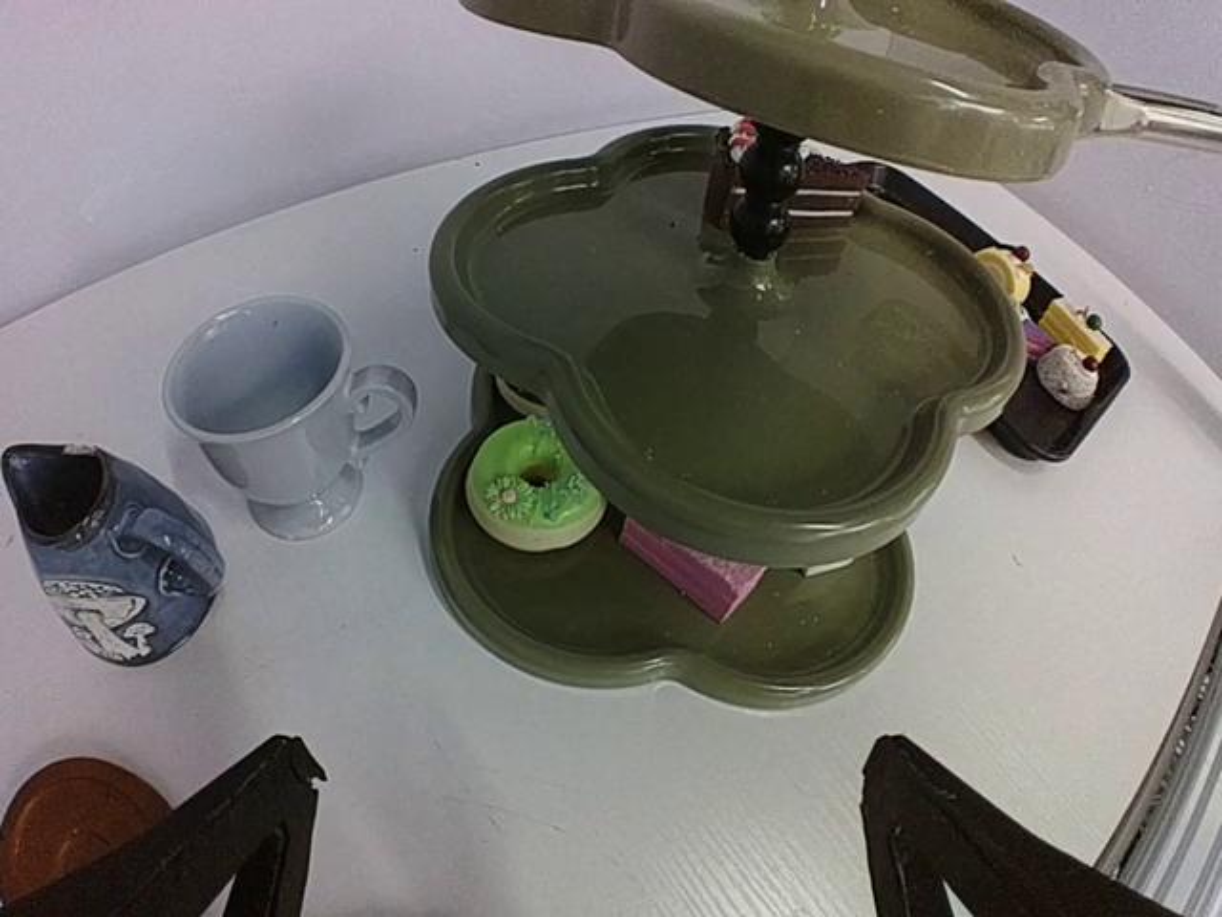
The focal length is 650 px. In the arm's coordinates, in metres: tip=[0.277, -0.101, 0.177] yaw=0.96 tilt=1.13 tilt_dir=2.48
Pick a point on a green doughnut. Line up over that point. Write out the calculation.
Green doughnut: pixel (531, 501)
Spot straight below the gripper: (548, 852)
Error right in the picture ≈ -0.013 m
Error up in the picture ≈ 0.150 m
Picture right, in the arm's axes = (cos(yaw), sin(yaw)) = (cos(0.96), sin(0.96)) = (0.574, 0.819)
Picture up, in the arm's axes = (-sin(yaw), cos(yaw)) = (-0.819, 0.574)
Move = error right × picture right + error up × picture up = -0.013 × (0.574, 0.819) + 0.150 × (-0.819, 0.574) = (-0.130, 0.075) m
Target = tip + move = (0.277, -0.101) + (-0.130, 0.075) = (0.147, -0.026) m
Length of the move = √((-0.130)² + 0.075²) = 0.150 m
Lined up to begin with (within 0.02 m)? 0.150 ≥ 0.02, so no
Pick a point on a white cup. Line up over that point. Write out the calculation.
White cup: pixel (264, 390)
Spot straight below the gripper: (548, 852)
Error right in the picture ≈ -0.150 m
Error up in the picture ≈ 0.190 m
Picture right, in the arm's axes = (cos(yaw), sin(yaw)) = (cos(0.96), sin(0.96)) = (0.574, 0.819)
Picture up, in the arm's axes = (-sin(yaw), cos(yaw)) = (-0.819, 0.574)
Move = error right × picture right + error up × picture up = -0.150 × (0.574, 0.819) + 0.190 × (-0.819, 0.574) = (-0.242, -0.014) m
Target = tip + move = (0.277, -0.101) + (-0.242, -0.014) = (0.035, -0.115) m
Length of the move = √((-0.242)² + (-0.014)²) = 0.242 m
Lined up to begin with (within 0.02 m)? 0.242 ≥ 0.02, so no
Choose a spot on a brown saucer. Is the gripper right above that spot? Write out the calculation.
Brown saucer: pixel (83, 807)
Spot straight below the gripper: (548, 852)
Error right in the picture ≈ -0.210 m
Error up in the picture ≈ -0.016 m (measured parallel to the ground, though from here the point appears above the landing spot)
Picture right, in the arm's axes = (cos(yaw), sin(yaw)) = (cos(0.96), sin(0.96)) = (0.574, 0.819)
Picture up, in the arm's axes = (-sin(yaw), cos(yaw)) = (-0.819, 0.574)
Move = error right × picture right + error up × picture up = -0.210 × (0.574, 0.819) + (-0.016) × (-0.819, 0.574) = (-0.107, -0.181) m
Target = tip + move = (0.277, -0.101) + (-0.107, -0.181) = (0.170, -0.282) m
Length of the move = √((-0.107)² + (-0.181)²) = 0.210 m
Lined up (within 0.02 m)? 0.210 ≥ 0.02, so no
